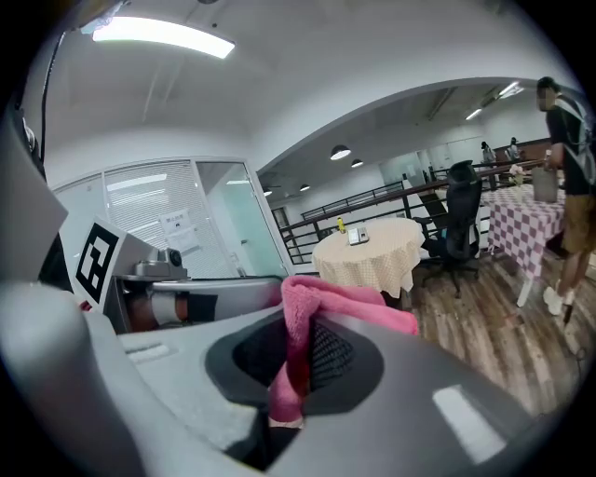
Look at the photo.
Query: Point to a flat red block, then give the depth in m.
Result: no flat red block visible
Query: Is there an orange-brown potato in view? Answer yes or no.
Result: no
